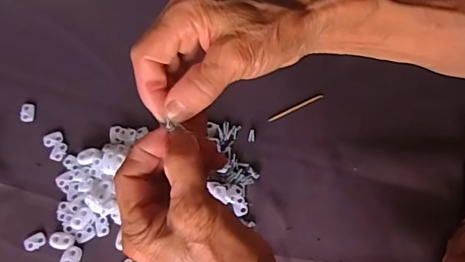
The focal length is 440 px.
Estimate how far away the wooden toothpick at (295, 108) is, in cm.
45.0
